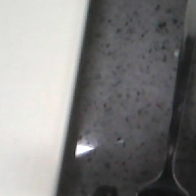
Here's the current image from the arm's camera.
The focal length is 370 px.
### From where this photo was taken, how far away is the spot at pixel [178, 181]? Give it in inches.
6.5in.

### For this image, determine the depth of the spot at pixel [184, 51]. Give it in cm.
16.6cm.

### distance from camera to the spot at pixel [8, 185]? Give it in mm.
176mm.

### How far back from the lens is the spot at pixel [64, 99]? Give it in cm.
16.9cm.

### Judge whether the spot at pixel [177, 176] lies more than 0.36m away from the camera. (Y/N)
N.

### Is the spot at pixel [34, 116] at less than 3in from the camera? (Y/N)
N.

